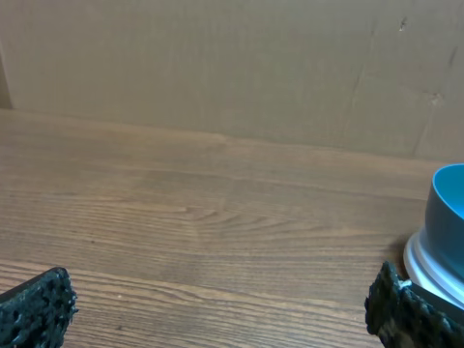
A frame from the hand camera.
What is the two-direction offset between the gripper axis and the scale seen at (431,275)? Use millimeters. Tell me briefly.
It's 195 mm right and 145 mm down.
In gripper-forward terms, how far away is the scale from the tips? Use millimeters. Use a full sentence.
In the pointing direction, the distance still to close between the jaws and the scale is 154 mm.
